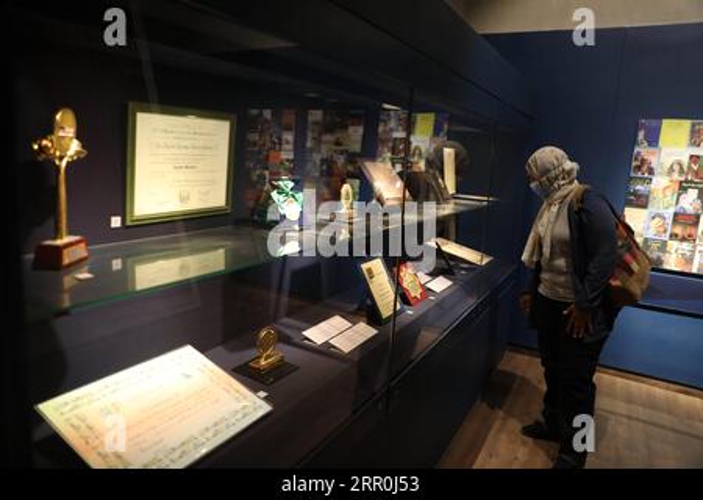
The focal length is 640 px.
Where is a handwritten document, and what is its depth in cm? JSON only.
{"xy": [155, 414], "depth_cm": 137.2}
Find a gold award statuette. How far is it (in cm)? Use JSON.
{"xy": [61, 160], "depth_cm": 118.1}
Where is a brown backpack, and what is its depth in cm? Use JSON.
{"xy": [627, 261], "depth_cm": 232.7}
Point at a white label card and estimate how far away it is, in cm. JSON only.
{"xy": [327, 330], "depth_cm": 205.4}
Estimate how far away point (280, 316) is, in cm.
209.6
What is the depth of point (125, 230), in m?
1.436
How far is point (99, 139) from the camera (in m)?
1.364
